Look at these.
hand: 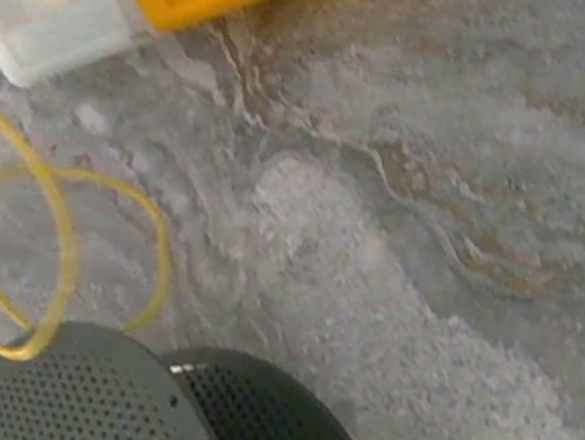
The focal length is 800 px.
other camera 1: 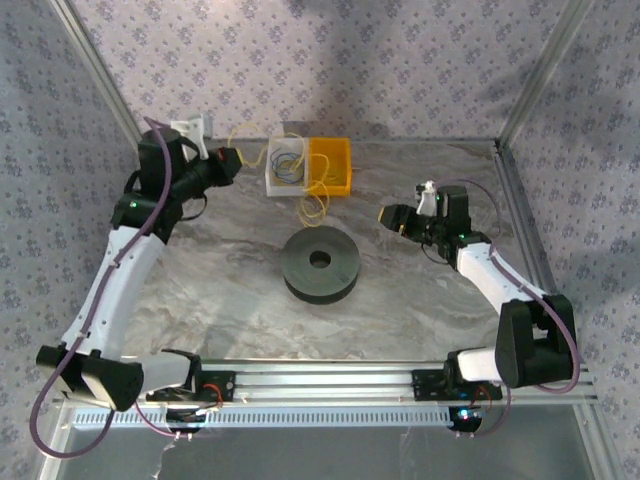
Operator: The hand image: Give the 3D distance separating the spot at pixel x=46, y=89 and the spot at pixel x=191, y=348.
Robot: 0.214 meters
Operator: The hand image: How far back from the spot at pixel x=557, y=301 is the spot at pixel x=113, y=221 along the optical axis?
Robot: 0.148 meters
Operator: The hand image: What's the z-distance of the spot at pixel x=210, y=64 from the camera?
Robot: 0.359 meters
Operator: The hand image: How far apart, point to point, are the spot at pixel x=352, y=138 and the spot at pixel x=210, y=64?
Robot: 0.096 meters
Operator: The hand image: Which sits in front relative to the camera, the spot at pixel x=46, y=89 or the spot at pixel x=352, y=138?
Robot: the spot at pixel x=352, y=138
